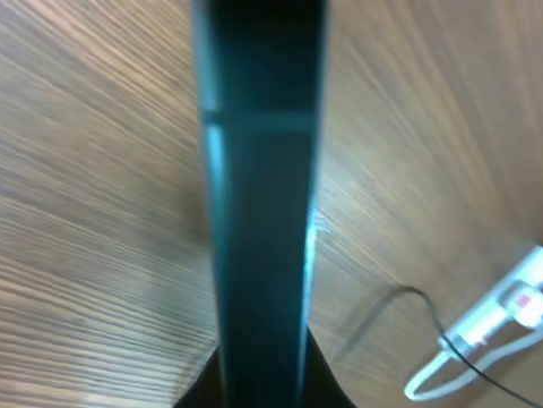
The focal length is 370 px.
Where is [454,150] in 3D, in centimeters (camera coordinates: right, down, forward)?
(16.4, -4.8, 33.0)

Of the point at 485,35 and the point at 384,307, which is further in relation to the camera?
the point at 384,307

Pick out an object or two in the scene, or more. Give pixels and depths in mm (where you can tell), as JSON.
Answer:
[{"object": "phone", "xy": [259, 194]}, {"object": "socket", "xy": [502, 315], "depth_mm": 521}]

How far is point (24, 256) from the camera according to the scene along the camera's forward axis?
0.701 feet

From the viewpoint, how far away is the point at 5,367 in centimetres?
24.7

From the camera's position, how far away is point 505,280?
52.5 centimetres

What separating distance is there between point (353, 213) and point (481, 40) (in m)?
0.164

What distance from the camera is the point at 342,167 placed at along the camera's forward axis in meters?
0.284

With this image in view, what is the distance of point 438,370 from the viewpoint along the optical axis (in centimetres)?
59.6

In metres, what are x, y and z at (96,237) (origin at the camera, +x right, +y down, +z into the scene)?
(-0.109, 0.021, 0.227)

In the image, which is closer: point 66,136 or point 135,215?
point 66,136

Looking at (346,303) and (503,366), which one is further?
(503,366)

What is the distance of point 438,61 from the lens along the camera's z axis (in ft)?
0.889

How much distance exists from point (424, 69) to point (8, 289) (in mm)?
315

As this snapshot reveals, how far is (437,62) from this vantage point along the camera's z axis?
27.1cm

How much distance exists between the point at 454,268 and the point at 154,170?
379 mm

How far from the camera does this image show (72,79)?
18.0cm

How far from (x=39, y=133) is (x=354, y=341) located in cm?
38.2
